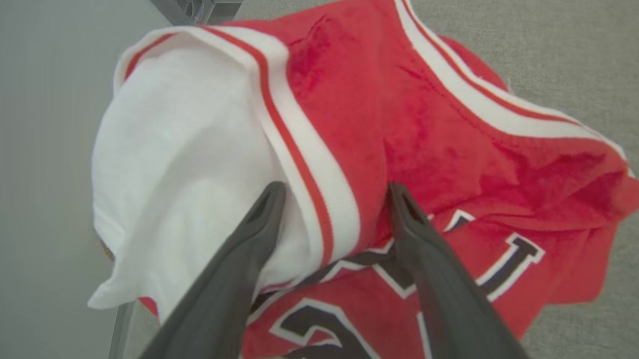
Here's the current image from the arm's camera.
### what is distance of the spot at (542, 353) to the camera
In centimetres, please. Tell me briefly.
Seen from the camera, the spot at (542, 353) lies at a depth of 13.0cm.

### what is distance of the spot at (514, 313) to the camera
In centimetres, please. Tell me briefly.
Seen from the camera, the spot at (514, 313) lies at a depth of 8.9cm.

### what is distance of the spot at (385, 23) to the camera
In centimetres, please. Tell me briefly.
Seen from the camera, the spot at (385, 23) lies at a depth of 10.6cm.

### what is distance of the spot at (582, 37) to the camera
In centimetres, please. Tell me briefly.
Seen from the camera, the spot at (582, 37) lies at a depth of 16.8cm.

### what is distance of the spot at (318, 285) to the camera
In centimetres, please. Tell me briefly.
Seen from the camera, the spot at (318, 285) lies at a depth of 8.3cm.

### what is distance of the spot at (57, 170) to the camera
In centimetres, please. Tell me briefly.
Seen from the camera, the spot at (57, 170) lies at a depth of 39.2cm.

